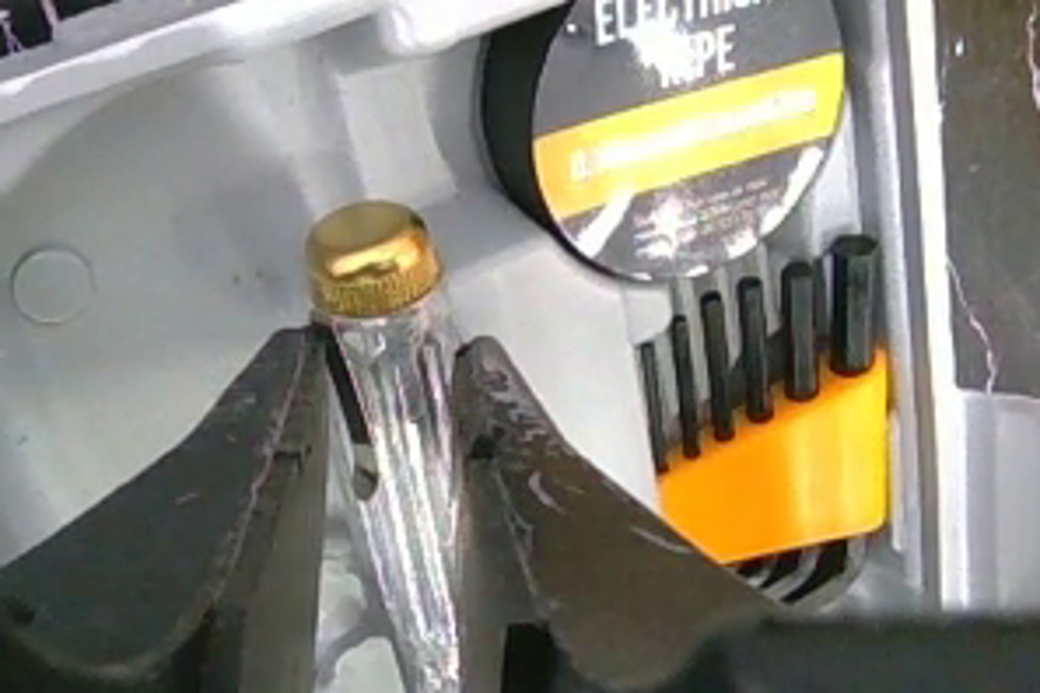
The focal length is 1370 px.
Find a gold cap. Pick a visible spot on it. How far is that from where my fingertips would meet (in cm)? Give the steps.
Where the fingertips would meet: at (383, 365), depth ≈ 14.9 cm
Gold cap: at (376, 264), depth ≈ 13.8 cm
Forward = object depth - fingertip depth = 13.8 - 14.9 = -1.1 cm
Right of the fingertips ≈ -0.1 cm
Down from the fingertips ≈ -1.2 cm
Straight-line distance = √(forward² + right² + down²) = √((-1.1)² + (-0.1)² + (-1.2)²) = 1.6 cm
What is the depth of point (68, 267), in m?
0.143
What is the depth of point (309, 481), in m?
0.106
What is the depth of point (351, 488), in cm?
15.5
